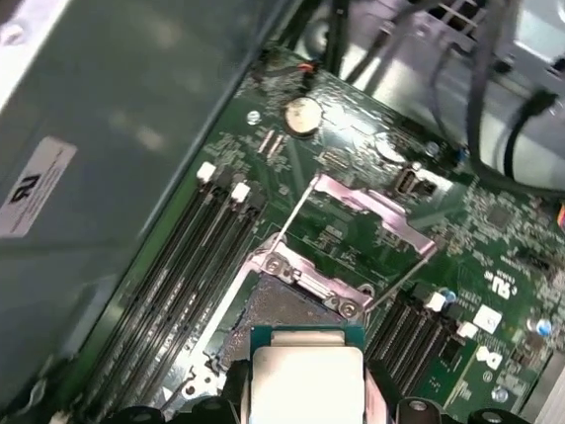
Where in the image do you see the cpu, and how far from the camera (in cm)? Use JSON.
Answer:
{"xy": [306, 389], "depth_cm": 14.7}

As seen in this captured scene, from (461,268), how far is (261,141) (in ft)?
0.434

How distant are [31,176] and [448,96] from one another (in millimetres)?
222

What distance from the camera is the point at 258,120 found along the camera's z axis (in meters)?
0.219

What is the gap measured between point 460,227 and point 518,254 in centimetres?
3.5

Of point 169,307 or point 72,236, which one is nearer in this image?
point 72,236

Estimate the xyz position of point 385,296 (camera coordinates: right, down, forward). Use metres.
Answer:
(0.057, 0.046, 0.215)

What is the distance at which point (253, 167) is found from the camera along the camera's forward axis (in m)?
0.219

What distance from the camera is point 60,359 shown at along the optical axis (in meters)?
0.204

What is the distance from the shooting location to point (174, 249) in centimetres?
21.3

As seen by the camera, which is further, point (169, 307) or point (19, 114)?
point (169, 307)

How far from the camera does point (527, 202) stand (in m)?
0.219

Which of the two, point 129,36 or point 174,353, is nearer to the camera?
point 129,36

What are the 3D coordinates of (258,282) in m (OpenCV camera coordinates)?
(-0.013, 0.038, 0.213)

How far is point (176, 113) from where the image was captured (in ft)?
0.552

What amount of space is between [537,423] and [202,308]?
0.189 m

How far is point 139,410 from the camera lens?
10.3cm

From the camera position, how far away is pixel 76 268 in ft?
0.523
